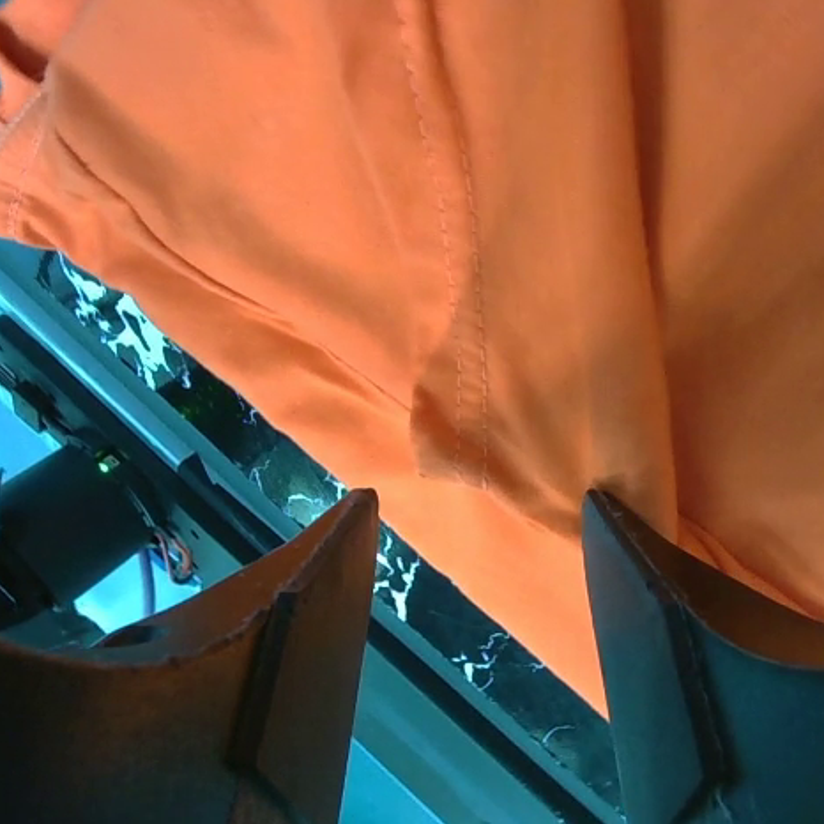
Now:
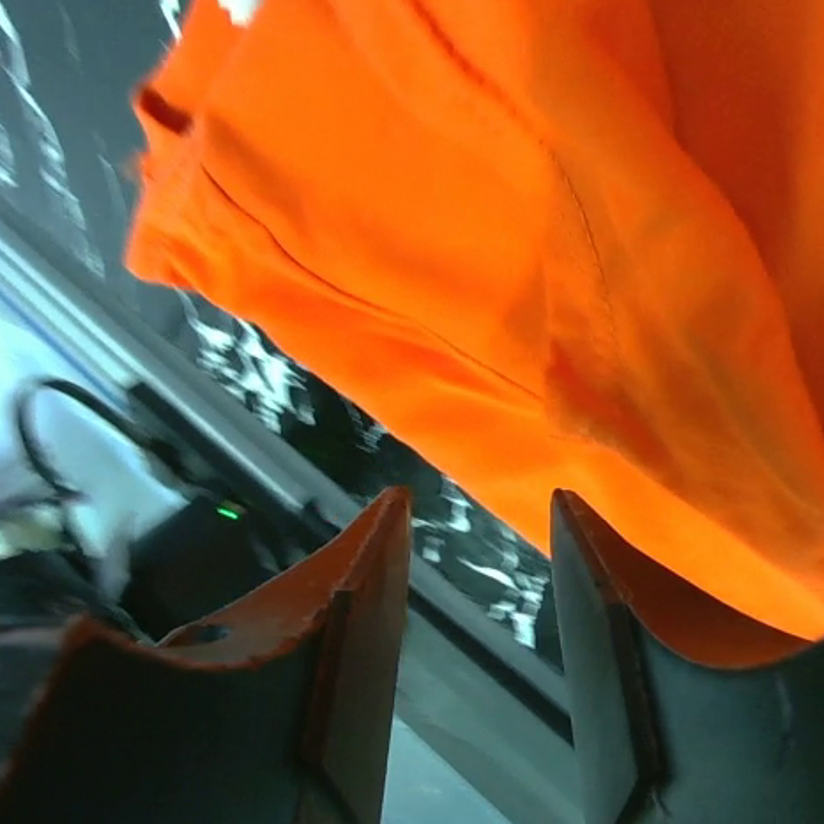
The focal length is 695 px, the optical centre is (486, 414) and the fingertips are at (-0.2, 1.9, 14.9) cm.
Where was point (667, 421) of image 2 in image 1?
[537, 465]
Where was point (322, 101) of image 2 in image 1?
[189, 82]
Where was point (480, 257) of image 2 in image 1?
[354, 268]
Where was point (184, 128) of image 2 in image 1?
[39, 74]
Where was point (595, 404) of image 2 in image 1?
[462, 445]
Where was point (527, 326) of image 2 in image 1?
[399, 347]
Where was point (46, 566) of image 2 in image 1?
out of view
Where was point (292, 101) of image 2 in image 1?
[156, 76]
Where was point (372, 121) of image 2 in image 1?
[243, 112]
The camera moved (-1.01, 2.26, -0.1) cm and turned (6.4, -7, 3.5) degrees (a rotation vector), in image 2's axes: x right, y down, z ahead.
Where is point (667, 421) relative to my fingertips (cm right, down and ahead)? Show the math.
In image 1: (537, 465)
Lens distortion: small
Corrected for the turn = (537, 465) rotated by (-6.4, 7, -3.5) degrees = (631, 540)
Shift in y = 540 - 421 = 119 px
Pixels from centre = 540 - 414 = 126 px
Depth = (focal length * move down - pixels from centre * move ahead) / shift = (695 * 2.26 - 126 * (-0.1)) / 119 = (1570.7 - (-12.6)) / 119 = 1583.3 / 119 = 13.3 cm
Right of the camera = (x - centre x) * depth / focal length = (667 - 486) * 13.3 / 695 = 3.5 cm
Down from the camera = (y - centre y) * depth / focal length = (421 - 414) * 13.3 / 695 = 0.1 cm
From the fingertips = (right, down, depth) - fingertips = (3.5, 0.1, 13.3) - (-0.2, 1.9, 14.9) = (3.7, -1.8, -1.6) cm
Would closing now pinch that exact spot? no
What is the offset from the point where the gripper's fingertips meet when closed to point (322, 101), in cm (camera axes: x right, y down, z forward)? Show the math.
In image 1: (189, 82)
Lens distortion: small
Corrected for the turn = (189, 82) rotated by (-6.4, 7, -3.5) degrees = (280, 199)
Shift in y = 199 - 101 = 98 px
Pixels from centre = 199 - 414 = -215 px
Depth = (focal length * move down - pixels from centre * move ahead) / shift = (695 * 2.26 - (-215) * (-0.1)) / 98 = (1570.7 - 21.5) / 98 = 1549.2 / 98 = 15.8 cm
Right of the camera = (x - centre x) * depth / focal length = (322 - 486) * 15.8 / 695 = -3.7 cm
Down from the camera = (y - centre y) * depth / focal length = (101 - 414) * 15.8 / 695 = -7.1 cm
From the fingertips = (right, down, depth) - fingertips = (-3.7, -7.1, 15.8) - (-0.2, 1.9, 14.9) = (-3.5, -9.0, 0.9) cm
Would closing now pinch that exact spot? no
